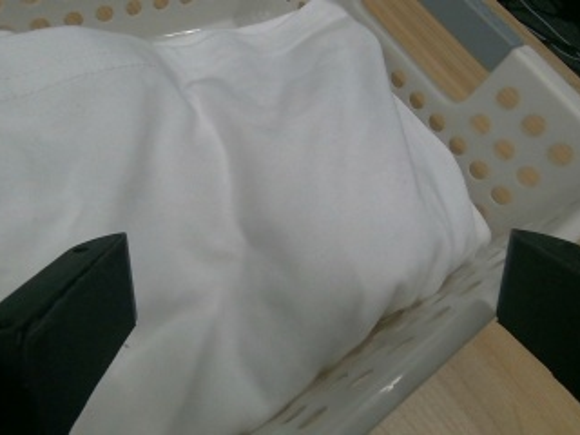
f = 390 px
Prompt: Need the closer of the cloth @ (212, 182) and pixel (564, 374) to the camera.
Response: pixel (564, 374)

